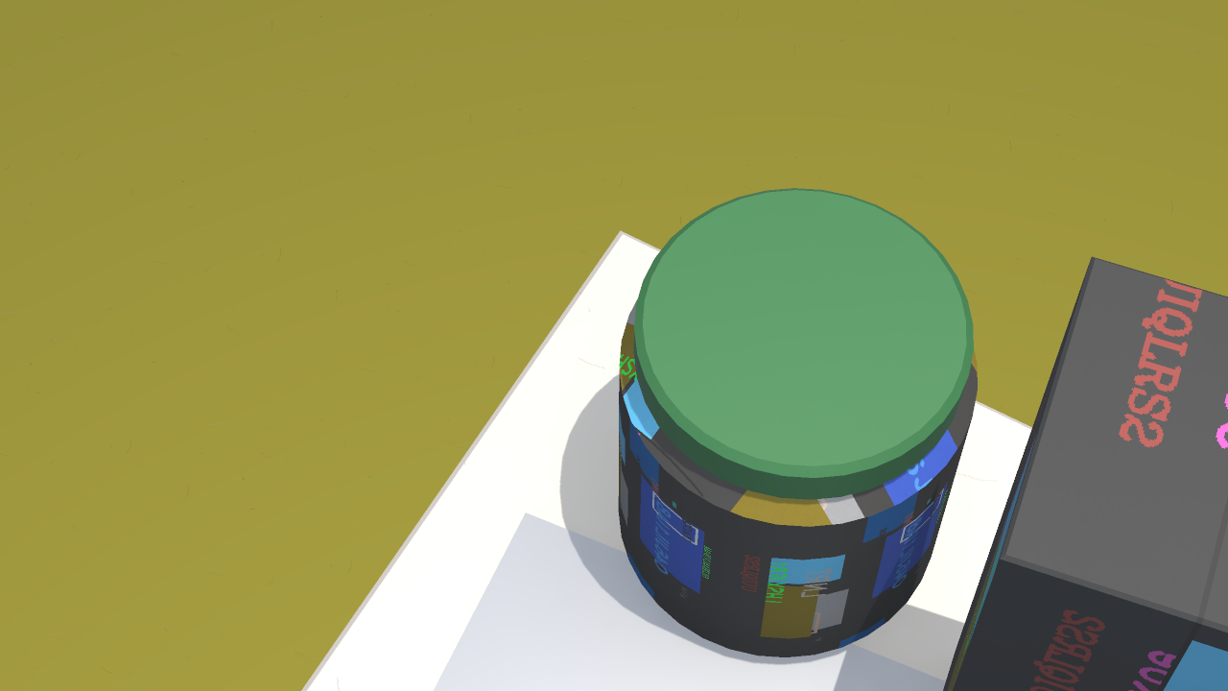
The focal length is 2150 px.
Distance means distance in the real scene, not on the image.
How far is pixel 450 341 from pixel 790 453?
3.250ft

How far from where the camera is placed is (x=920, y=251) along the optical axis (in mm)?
524

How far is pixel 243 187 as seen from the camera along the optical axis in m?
1.540

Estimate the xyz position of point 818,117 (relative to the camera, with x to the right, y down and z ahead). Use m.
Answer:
(0.150, -0.167, 1.572)

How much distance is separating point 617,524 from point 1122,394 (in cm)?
22.8

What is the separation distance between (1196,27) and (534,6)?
1.635 feet

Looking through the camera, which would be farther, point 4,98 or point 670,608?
point 4,98

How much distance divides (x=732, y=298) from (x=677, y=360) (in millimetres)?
22

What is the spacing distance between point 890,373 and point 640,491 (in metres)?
0.076

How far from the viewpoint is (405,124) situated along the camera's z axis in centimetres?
156.9

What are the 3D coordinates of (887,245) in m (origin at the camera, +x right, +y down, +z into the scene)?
(0.067, -0.024, 0.525)

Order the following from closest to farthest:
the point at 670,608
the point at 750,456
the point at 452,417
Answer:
the point at 750,456
the point at 670,608
the point at 452,417

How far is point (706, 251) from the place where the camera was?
524 millimetres

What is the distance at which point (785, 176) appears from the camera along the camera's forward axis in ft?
5.069

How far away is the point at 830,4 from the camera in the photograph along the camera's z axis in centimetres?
162.7

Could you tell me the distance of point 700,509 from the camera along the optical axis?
51.7cm

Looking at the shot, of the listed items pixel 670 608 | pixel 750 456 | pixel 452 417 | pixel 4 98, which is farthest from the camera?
pixel 4 98

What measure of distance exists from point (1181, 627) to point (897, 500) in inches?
5.31

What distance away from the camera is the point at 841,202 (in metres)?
0.531

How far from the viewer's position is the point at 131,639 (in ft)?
4.461

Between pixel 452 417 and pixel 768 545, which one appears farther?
pixel 452 417

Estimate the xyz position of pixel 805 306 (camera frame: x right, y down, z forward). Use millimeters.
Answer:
(46, -9, 516)
